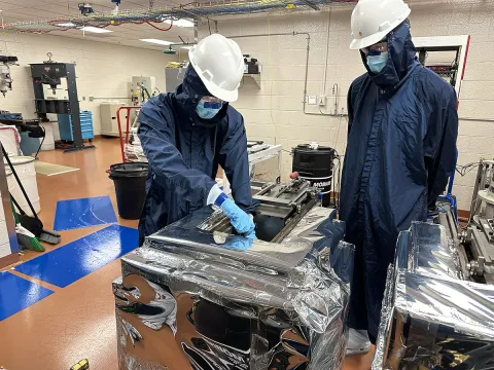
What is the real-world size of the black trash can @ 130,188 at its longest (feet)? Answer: 1.8 feet
